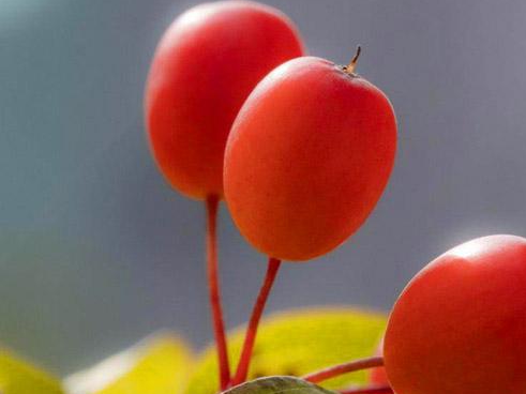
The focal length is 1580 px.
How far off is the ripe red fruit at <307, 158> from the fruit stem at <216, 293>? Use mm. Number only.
17
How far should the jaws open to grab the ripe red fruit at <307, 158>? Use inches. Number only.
0.4
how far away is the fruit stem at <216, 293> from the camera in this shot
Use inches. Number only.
4.1
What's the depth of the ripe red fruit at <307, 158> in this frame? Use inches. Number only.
3.5
